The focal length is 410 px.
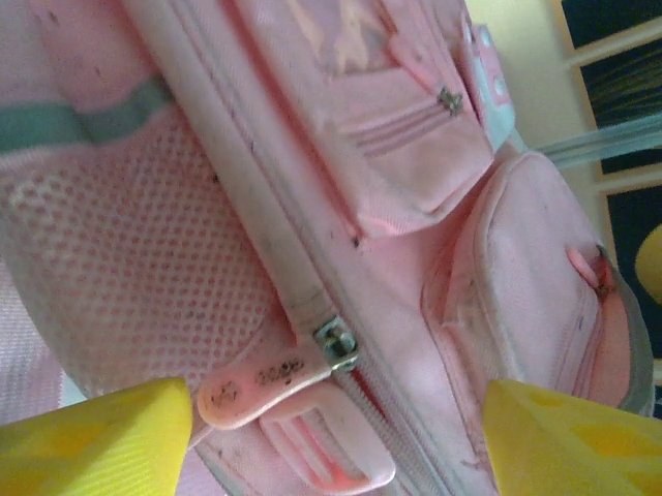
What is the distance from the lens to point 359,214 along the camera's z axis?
0.405ft

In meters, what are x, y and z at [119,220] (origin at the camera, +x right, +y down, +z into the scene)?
(-0.050, -0.007, 0.096)

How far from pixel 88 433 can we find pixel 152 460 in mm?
13

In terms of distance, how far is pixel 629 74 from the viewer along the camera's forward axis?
64.6cm

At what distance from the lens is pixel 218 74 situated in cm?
10.0

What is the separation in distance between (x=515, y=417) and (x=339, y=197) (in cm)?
7.2

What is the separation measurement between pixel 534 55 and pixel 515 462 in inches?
26.92

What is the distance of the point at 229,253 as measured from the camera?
0.105 metres

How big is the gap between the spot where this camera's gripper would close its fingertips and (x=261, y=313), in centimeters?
2.9

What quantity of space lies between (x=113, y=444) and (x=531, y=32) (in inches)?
27.06

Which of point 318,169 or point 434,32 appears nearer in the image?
point 318,169

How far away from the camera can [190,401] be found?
0.095m

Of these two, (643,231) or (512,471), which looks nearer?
(512,471)

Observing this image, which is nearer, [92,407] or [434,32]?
[92,407]

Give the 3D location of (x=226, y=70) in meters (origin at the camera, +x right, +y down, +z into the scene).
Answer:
(-0.026, -0.045, 0.101)

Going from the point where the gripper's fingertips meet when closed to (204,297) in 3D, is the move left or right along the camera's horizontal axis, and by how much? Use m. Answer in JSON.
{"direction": "left", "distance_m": 0.033}

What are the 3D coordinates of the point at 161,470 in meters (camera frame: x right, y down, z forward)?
(-0.033, 0.043, 0.079)

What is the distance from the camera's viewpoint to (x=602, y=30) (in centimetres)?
56.5

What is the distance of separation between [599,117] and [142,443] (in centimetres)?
90.6

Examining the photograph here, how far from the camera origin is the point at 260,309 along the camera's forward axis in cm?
10.6

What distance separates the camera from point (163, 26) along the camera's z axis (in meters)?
0.095

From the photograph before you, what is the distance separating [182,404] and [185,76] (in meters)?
0.076

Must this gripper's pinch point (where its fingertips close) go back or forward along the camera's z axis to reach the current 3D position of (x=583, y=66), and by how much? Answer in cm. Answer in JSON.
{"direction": "forward", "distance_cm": 53.8}

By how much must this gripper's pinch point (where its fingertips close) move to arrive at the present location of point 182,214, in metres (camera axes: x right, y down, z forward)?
(-0.038, -0.043, 0.009)

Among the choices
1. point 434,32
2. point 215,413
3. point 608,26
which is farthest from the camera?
point 608,26

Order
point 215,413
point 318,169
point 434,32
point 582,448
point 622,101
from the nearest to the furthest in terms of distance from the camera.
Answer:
point 582,448, point 215,413, point 318,169, point 434,32, point 622,101

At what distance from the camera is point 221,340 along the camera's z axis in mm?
103
